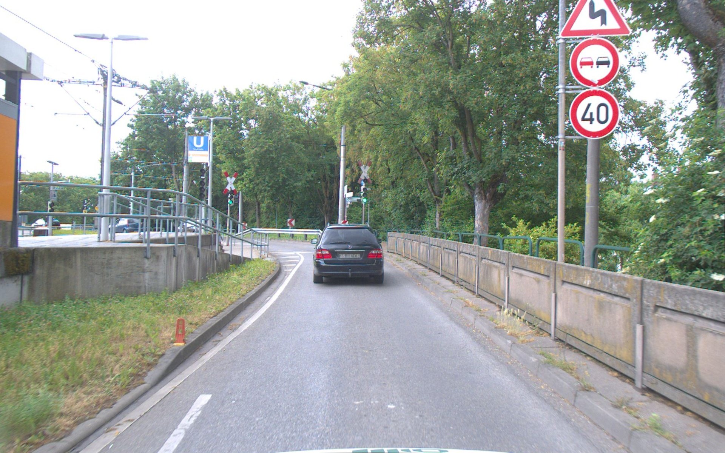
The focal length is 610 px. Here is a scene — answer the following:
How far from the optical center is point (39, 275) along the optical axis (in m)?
8.83

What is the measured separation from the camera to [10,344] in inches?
237

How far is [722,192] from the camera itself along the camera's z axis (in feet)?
25.6

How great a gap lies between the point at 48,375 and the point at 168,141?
67.5 meters

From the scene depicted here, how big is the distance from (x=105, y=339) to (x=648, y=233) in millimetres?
7548

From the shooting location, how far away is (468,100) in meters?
20.7

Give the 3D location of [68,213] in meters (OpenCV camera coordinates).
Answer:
(-4.48, -0.13, 9.13)

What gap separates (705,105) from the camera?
8885 millimetres

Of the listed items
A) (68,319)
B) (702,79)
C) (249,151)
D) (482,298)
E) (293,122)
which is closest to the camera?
(68,319)

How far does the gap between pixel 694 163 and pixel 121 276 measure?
921cm

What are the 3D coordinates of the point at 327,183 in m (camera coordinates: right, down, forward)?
(-4.07, -3.75, 60.90)

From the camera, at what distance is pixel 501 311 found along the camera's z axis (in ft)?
27.7

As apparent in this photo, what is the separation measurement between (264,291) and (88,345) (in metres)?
6.60

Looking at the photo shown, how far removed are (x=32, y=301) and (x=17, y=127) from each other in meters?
2.33

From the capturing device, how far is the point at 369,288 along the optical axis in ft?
45.6

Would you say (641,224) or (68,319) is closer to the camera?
(68,319)

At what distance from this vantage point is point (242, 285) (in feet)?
40.9

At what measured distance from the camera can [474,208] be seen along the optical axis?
1096 inches

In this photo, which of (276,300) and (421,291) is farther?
(421,291)

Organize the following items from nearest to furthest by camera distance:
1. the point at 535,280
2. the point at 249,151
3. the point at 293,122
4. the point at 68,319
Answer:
the point at 68,319, the point at 535,280, the point at 249,151, the point at 293,122

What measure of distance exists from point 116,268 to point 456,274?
7423mm

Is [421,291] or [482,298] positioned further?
[421,291]

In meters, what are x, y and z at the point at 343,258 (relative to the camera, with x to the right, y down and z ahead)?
(-0.57, 0.79, 14.14)
